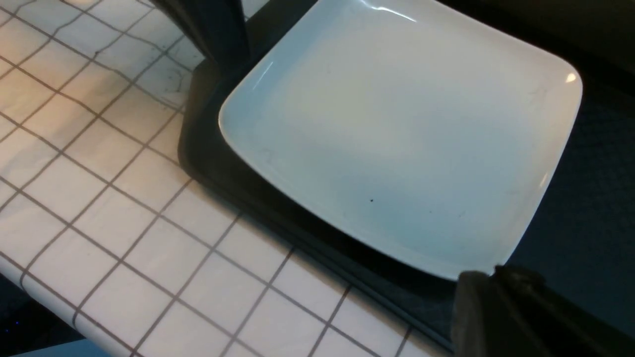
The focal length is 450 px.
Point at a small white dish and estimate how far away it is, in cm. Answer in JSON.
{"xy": [398, 115], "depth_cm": 38.2}
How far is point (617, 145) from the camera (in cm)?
38.9
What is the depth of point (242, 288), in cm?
31.6
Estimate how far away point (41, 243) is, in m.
0.32
